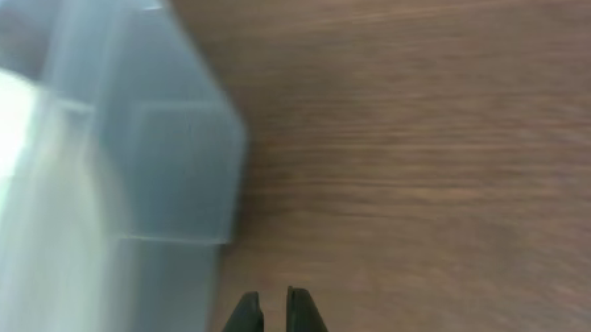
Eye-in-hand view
Question: If you measured straight from pixel 558,232 to pixel 511,223 with a ruler, what would you get?
1. 2 centimeters
2. 4 centimeters
Answer: 1.

Question: depth of pixel 558,232
1. 18 centimeters
2. 10 centimeters
3. 6 centimeters
Answer: 1.

Question: distance camera pixel 511,223
1. 9 centimeters
2. 19 centimeters
3. 4 centimeters
4. 2 centimeters
Answer: 2.

Question: Find the depth of pixel 484,17.
1. 22 centimeters
2. 10 centimeters
Answer: 1.

